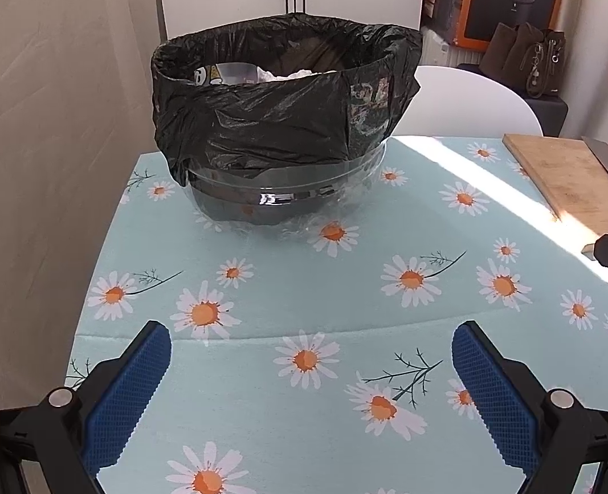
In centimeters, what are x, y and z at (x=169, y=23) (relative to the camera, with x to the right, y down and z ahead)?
(-51.4, -83.3, 105.5)

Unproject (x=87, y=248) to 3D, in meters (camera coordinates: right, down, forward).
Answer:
(-0.458, 0.009, 0.643)

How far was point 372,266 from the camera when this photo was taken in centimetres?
35.1

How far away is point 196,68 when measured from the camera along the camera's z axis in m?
0.358

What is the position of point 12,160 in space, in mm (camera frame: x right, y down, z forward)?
(-462, -127, 400)

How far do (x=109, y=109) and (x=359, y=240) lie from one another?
724mm

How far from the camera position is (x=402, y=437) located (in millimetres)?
239

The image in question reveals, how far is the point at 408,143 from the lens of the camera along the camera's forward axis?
49.8 centimetres

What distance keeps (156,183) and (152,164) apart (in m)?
0.050

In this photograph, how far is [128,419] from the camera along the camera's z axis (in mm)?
80

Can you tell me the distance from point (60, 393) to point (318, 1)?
1.366 m

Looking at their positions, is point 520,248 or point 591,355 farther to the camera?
point 520,248

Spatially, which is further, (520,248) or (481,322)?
(520,248)

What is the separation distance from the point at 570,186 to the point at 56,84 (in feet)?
2.979

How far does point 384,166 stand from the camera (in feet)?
1.507

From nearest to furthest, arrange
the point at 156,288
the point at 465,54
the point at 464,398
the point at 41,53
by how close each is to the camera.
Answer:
the point at 464,398
the point at 156,288
the point at 41,53
the point at 465,54

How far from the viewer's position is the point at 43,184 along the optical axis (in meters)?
0.489

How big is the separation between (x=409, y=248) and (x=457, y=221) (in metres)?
0.082

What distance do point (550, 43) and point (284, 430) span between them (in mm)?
1226

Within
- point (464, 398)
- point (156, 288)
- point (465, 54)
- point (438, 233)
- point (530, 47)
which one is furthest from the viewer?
point (465, 54)

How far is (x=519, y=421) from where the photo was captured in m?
0.066

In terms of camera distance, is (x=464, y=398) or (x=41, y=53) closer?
(x=464, y=398)

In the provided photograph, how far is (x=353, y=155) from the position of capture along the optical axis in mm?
285
